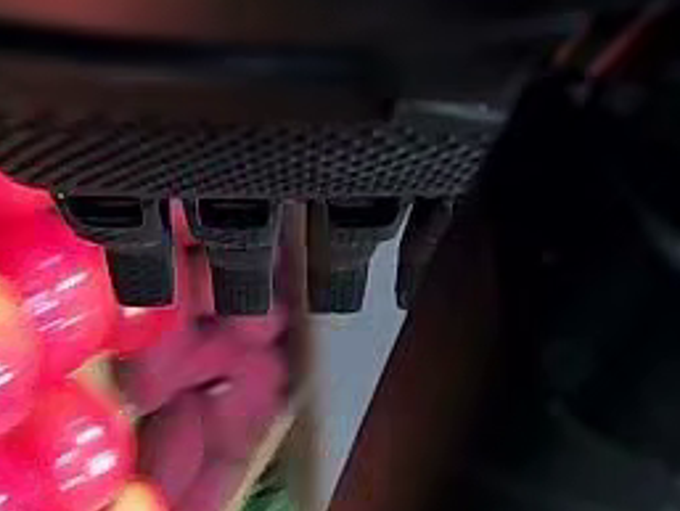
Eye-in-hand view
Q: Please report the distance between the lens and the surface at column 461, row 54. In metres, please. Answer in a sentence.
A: Looking through the camera, the surface at column 461, row 54 is about 0.055 m away.
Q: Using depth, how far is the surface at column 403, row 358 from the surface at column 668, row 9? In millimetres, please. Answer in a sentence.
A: From the surface at column 403, row 358 to the surface at column 668, row 9 it is 28 mm.
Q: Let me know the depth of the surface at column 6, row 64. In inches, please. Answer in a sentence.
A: From the viewpoint of this photo, the surface at column 6, row 64 is 2.2 in away.
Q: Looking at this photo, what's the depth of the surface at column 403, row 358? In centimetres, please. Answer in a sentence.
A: Seen from the camera, the surface at column 403, row 358 lies at a depth of 6.2 cm.
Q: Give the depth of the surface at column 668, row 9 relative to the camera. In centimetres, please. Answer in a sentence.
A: From where the picture was taken, the surface at column 668, row 9 is about 5.3 cm away.
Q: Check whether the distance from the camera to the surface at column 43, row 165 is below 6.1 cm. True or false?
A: False
